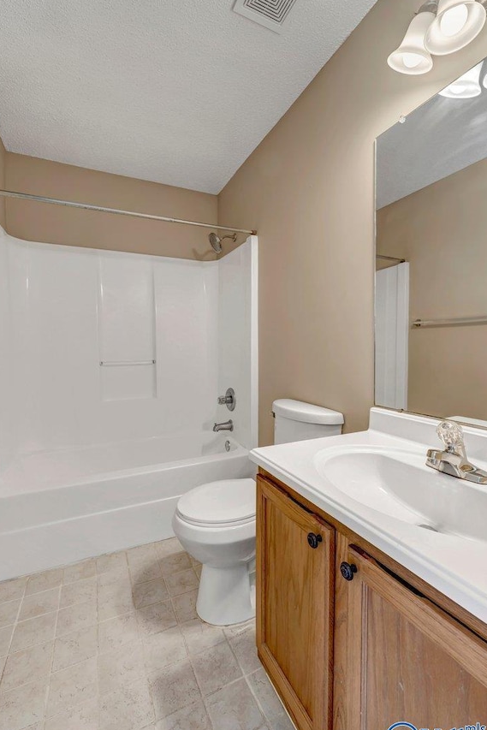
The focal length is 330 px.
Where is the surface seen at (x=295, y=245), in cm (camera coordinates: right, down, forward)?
(28, -65, 176)

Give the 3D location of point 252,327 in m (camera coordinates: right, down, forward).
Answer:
(0.06, -0.26, 2.20)

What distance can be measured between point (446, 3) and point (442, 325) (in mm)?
892

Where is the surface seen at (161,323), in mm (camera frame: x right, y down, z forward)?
(-669, -339, 2664)

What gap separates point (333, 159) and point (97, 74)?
121 centimetres

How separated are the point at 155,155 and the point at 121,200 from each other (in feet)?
1.56

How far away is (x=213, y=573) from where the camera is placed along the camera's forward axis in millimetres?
1384

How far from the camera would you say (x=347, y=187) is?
1.39 meters

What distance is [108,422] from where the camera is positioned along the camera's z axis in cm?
252

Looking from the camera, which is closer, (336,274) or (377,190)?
(377,190)

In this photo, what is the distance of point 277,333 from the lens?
1.95m

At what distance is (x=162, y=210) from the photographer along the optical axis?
8.66 feet

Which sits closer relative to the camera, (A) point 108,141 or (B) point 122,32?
(B) point 122,32

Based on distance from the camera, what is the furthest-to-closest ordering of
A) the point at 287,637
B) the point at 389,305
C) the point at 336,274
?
the point at 336,274
the point at 389,305
the point at 287,637

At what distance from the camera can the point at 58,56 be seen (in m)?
1.46

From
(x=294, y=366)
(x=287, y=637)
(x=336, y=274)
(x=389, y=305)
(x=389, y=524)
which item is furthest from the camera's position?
(x=294, y=366)

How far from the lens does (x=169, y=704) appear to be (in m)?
1.06

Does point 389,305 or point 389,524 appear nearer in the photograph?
point 389,524

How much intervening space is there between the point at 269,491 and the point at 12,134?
256cm

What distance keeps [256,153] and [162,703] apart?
271cm

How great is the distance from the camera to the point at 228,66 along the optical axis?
1.51 m

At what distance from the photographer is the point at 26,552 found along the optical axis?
1.67 meters

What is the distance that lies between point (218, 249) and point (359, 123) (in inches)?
54.7
